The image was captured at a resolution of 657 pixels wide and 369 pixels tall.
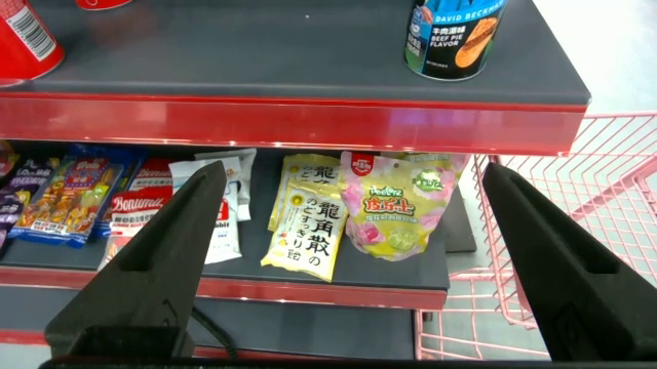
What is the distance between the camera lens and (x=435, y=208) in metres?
0.528

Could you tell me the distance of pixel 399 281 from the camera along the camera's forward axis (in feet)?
2.058

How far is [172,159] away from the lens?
29.82 inches

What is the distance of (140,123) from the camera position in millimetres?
273

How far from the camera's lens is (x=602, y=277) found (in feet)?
0.253

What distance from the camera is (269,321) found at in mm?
982

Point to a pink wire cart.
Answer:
(585,205)

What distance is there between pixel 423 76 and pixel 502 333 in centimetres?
105.4

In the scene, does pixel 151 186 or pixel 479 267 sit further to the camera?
pixel 479 267

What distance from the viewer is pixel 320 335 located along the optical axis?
0.956m

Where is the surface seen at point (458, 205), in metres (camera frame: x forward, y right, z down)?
(1.311, 0.510, 0.077)

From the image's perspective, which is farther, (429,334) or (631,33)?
(631,33)

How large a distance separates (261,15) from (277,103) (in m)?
0.134

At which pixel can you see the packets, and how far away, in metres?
[319,221], 0.661 metres

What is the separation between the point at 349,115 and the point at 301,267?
41.7cm

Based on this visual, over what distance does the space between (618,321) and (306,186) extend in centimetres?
64.0

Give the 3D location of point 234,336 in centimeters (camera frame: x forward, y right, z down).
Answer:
(94.7, -26.5, 42.9)

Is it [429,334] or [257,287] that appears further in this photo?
[429,334]

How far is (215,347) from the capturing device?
948mm
